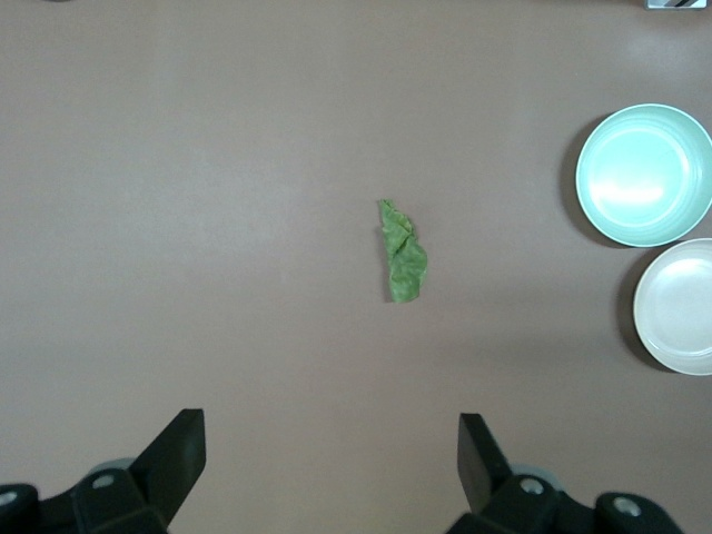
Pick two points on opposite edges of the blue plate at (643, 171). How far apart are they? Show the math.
True size ≈ 19.9 cm
Edges: (644, 105), (644, 246)
Size in the image = 246 - 105 = 141 px
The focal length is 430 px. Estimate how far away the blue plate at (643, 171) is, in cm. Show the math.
Depth = focal length * true size / size in the image = 430 * 19.9 / 141 = 60.7 cm
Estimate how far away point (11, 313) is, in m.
0.65
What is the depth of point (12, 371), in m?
0.66
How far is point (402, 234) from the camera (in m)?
0.62
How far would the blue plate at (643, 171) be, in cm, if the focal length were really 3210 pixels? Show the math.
Depth = focal length * true size / size in the image = 3210 * 19.9 / 141 = 453.0 cm
